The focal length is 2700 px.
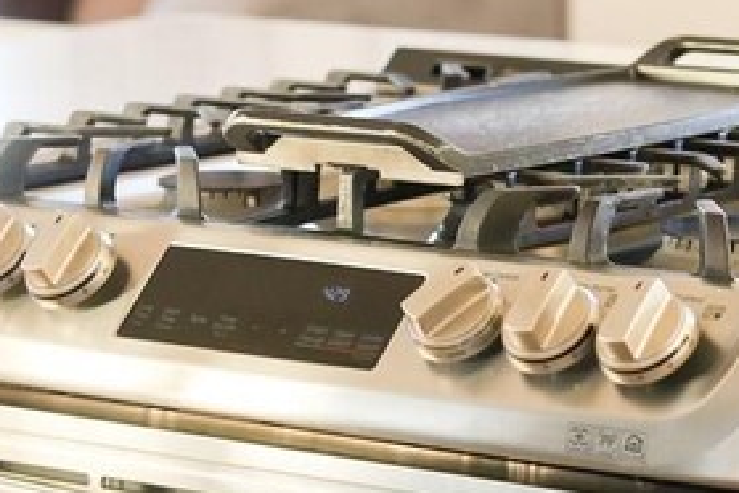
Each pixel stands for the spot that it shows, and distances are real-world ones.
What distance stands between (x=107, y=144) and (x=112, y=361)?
234 mm

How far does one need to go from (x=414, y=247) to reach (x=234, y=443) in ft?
0.47

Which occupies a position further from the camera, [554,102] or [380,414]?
[554,102]

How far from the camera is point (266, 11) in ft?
13.6

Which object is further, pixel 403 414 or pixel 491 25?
pixel 491 25

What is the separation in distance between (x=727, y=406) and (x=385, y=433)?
0.19 meters

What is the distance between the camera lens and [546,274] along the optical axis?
1.29 m

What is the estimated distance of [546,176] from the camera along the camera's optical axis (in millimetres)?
1471

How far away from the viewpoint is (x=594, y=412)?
1.26 metres

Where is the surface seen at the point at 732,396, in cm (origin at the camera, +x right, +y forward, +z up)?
(17, 122, -7)

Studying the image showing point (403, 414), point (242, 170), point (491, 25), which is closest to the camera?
point (403, 414)

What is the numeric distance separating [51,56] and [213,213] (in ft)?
2.40

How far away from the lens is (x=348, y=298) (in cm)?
137

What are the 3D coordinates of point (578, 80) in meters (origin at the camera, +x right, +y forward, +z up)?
(0.13, 1.74, 0.11)

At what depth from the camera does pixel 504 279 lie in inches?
51.5

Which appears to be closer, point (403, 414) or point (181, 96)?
point (403, 414)

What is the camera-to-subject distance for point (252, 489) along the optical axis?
4.61 ft

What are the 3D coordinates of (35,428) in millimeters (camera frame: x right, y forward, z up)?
(-183, 1488, -100)

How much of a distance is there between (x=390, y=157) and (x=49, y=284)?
0.20m

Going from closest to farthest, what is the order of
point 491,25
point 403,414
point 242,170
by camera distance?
point 403,414 < point 242,170 < point 491,25

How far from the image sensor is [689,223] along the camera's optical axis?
1.37 metres

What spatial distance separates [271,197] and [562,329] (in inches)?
12.0

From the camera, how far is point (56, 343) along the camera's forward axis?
4.74 feet
